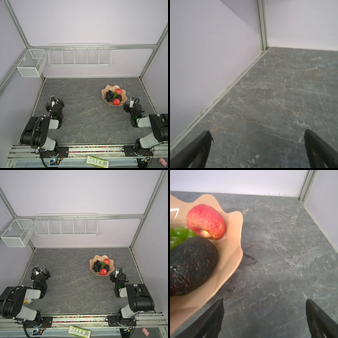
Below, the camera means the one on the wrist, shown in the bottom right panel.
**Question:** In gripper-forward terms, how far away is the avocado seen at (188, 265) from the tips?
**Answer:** Looks like 33 millimetres.

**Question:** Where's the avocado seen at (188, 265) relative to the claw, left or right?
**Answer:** Confirmed: left.

